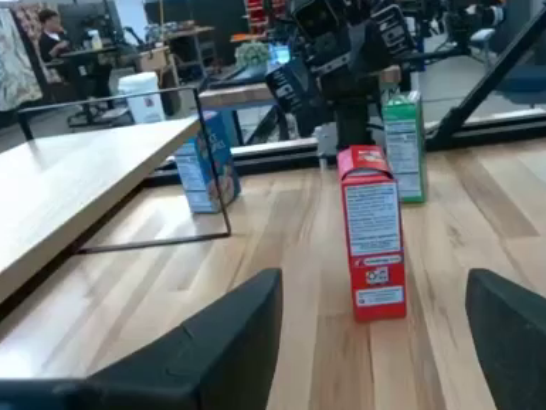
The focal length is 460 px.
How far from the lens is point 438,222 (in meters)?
0.494

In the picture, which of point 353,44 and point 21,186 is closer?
point 21,186

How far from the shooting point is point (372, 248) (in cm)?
33.5

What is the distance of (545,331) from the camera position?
6.8 centimetres

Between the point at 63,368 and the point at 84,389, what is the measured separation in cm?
41.0

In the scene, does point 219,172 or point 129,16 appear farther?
point 129,16

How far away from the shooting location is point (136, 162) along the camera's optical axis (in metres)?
0.377

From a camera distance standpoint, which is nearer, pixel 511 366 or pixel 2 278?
pixel 511 366

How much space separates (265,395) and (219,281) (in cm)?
39.1

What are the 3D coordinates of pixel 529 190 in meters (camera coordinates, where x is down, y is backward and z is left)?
(-0.017, -0.518, -0.310)

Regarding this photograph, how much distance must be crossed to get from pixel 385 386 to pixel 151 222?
1.478 feet

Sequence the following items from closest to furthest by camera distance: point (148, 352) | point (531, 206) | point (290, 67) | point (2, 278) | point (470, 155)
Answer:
point (148, 352) → point (2, 278) → point (531, 206) → point (290, 67) → point (470, 155)

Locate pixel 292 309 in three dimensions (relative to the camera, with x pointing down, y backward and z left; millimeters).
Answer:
(92, -405, -18)

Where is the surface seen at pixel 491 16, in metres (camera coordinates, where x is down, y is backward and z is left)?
(-0.667, -1.528, -0.768)

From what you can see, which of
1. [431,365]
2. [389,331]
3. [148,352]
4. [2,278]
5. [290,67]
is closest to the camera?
[148,352]

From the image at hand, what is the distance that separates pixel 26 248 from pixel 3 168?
8.91 inches

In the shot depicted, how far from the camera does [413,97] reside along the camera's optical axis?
21.25 inches

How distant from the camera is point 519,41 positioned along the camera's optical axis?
635mm

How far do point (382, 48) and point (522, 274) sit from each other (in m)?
0.292

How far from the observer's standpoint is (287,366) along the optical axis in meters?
0.340

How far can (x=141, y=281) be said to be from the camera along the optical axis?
0.512 meters

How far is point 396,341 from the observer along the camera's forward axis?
33.7cm

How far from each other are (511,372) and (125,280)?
1.596 feet
